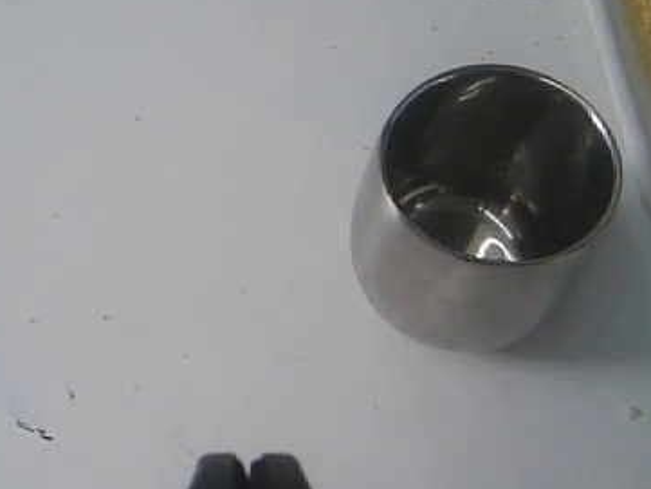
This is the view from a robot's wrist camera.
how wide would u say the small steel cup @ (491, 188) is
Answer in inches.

2.5 inches

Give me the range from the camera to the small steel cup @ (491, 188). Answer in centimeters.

30.6 centimeters

